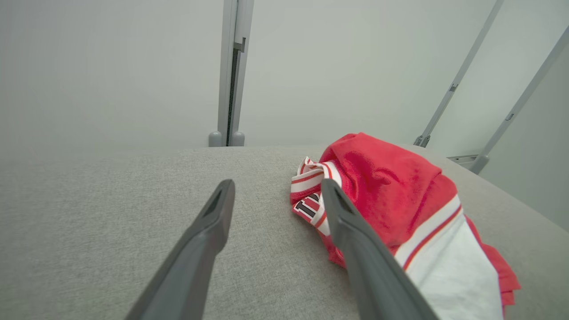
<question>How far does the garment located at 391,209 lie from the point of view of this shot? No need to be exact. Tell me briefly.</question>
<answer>Somewhere near 17 cm.</answer>
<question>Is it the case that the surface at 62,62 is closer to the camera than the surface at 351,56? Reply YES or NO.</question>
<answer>YES</answer>
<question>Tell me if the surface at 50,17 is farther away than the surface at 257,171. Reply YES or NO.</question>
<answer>YES</answer>
